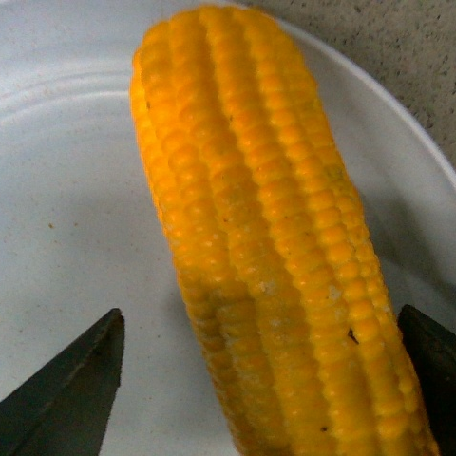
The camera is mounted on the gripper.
distance gripper fingertips→the cob @ (275, 275), in centimetres? Use a full sentence. The straight-line distance between the gripper tips and the cob @ (275, 275) is 2.8 centimeters.
